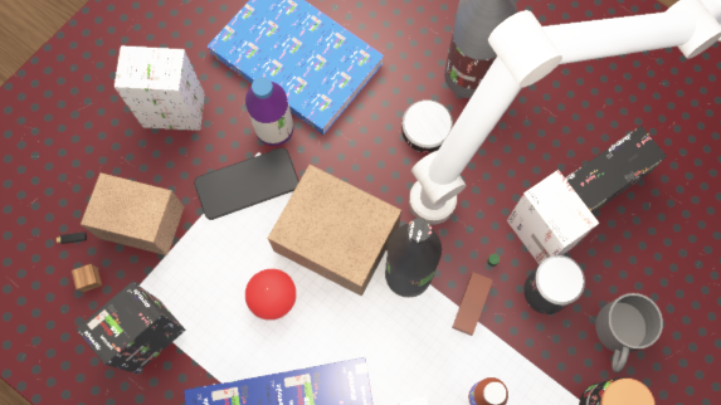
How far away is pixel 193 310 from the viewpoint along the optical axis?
4.414 ft

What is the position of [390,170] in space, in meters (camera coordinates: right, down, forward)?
(0.050, -0.054, 1.405)

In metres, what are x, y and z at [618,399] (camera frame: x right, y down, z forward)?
(0.358, 0.274, 1.167)

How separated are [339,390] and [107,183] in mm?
467

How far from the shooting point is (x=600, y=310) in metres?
1.338

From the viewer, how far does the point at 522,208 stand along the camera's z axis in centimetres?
126.7

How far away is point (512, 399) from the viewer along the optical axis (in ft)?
4.276

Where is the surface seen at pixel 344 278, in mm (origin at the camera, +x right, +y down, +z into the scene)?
(-24, 113, 1269)

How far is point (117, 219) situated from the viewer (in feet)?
4.223

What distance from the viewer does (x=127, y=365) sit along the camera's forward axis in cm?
124.7

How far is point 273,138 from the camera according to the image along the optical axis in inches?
54.49

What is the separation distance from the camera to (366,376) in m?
1.263

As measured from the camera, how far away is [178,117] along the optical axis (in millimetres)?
1372
